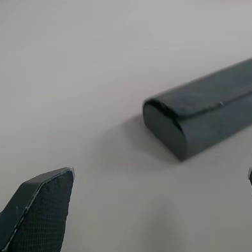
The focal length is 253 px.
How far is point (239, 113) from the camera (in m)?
0.20
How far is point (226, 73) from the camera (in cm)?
21.8
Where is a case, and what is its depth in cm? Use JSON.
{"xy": [228, 102], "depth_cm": 19.1}
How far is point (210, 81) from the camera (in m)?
0.21
